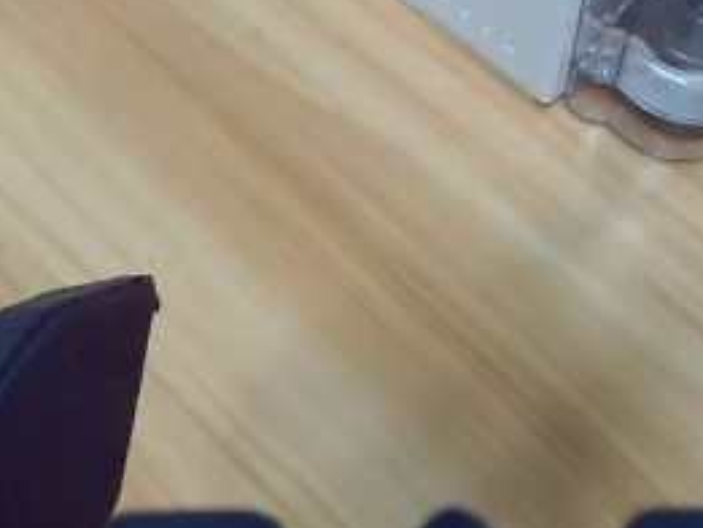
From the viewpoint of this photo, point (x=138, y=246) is 32 cm away.
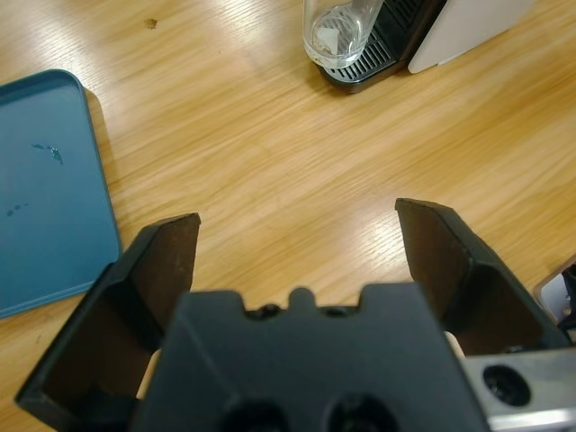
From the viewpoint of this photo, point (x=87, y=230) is 26 cm away.
